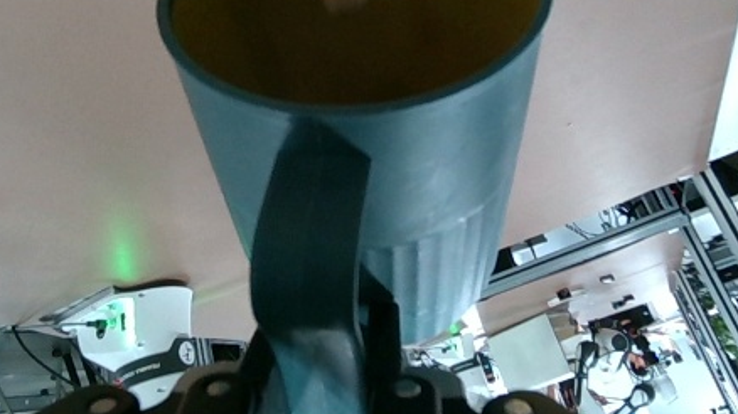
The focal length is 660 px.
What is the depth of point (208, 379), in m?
0.121
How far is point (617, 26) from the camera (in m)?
0.753
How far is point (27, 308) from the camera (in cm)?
100.6
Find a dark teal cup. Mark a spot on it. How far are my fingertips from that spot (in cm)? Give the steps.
Where the fingertips would meet: at (330, 363), depth ≈ 16.4 cm
Dark teal cup: at (363, 130), depth ≈ 11.3 cm
Forward = object depth − fingertip depth = 11.3 − 16.4 = -5.1 cm
Right of the fingertips ≈ 0.9 cm
Down from the fingertips ≈ -6.0 cm
Total distance = √(forward² + right² + down²) = √((-5.1)² + 0.9² + (-6.0)²) = 7.9 cm
